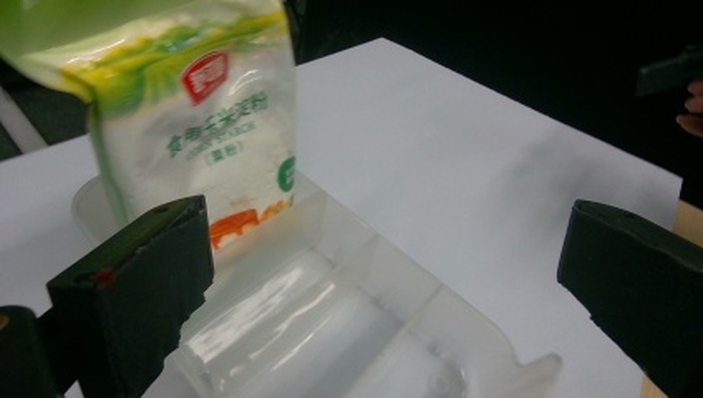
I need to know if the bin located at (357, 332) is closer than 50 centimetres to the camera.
yes
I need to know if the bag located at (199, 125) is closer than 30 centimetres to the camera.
yes
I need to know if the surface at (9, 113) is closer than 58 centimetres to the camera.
no
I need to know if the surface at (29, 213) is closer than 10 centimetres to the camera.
no
